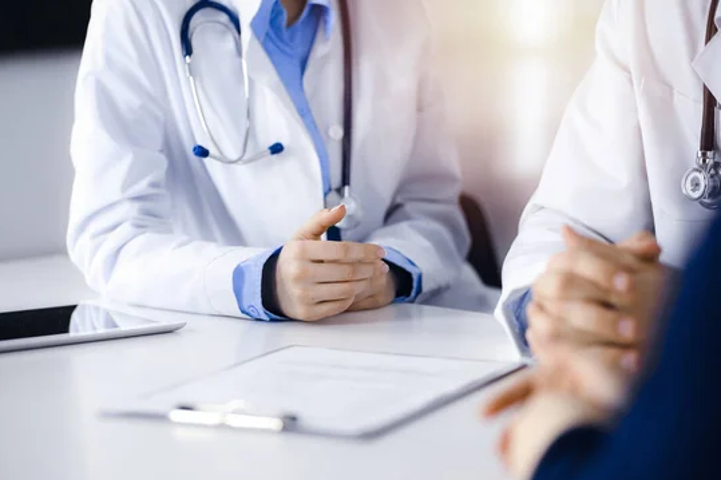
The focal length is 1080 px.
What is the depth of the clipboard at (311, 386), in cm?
89.8
